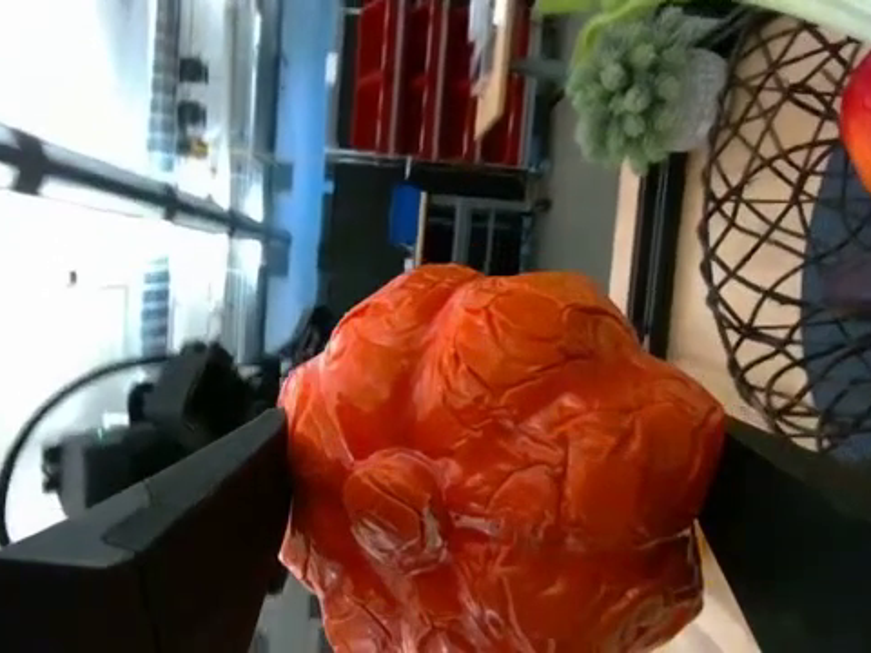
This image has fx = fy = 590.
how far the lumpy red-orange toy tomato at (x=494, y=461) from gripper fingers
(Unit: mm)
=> 28 millimeters
